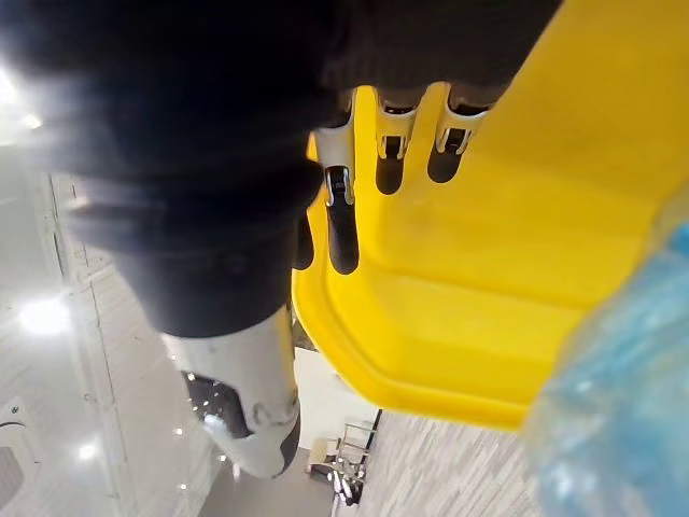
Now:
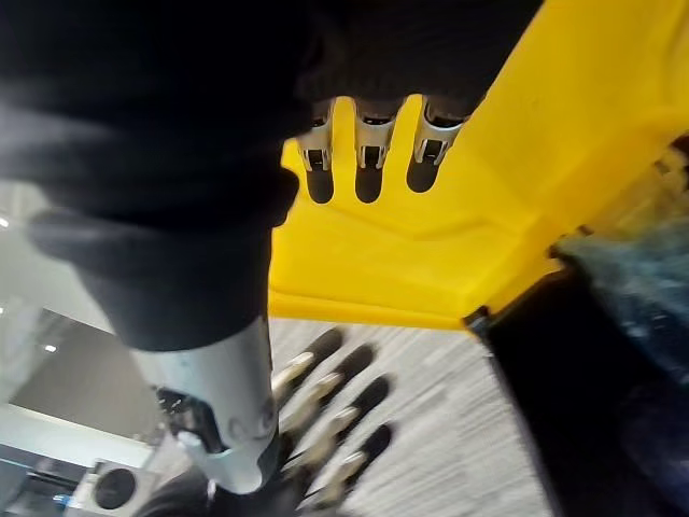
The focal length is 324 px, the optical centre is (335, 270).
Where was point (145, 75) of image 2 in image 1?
on the gripper
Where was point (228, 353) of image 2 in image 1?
on the gripper
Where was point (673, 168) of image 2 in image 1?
out of view
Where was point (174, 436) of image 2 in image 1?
on the gripper
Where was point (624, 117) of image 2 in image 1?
out of view
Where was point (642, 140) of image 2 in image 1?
out of view
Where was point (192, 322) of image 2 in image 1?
on the gripper
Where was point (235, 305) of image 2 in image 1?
on the gripper
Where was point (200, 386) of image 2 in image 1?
on the gripper
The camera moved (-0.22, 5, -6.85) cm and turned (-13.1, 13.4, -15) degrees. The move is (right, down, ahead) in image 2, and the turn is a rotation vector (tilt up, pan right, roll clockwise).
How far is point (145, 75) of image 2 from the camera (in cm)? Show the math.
Match in image 1: it moves with the camera, so can't triangulate
Depth: about 3.5 cm
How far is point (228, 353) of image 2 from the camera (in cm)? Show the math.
Match in image 1: it moves with the camera, so can't triangulate
Depth: about 6.8 cm
